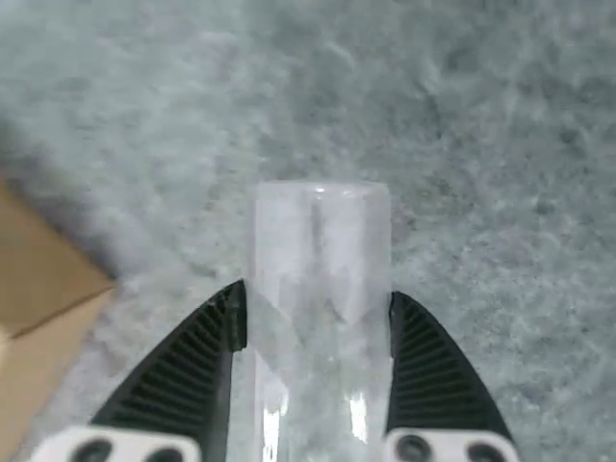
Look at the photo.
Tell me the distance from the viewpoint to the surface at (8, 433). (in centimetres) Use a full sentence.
Seen from the camera, the surface at (8, 433) lies at a depth of 18.8 centimetres.
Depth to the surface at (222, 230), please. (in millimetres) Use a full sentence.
Relative to the camera, the surface at (222, 230) sits at a depth of 166 millimetres.
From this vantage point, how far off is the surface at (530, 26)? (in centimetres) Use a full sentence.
The surface at (530, 26) sits 12.3 centimetres from the camera.
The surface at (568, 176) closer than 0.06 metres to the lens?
no
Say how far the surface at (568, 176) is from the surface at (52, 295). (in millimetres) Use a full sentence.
Between the surface at (568, 176) and the surface at (52, 295), the distance is 182 millimetres.
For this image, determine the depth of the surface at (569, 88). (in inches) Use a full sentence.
The surface at (569, 88) sits 4.9 inches from the camera.
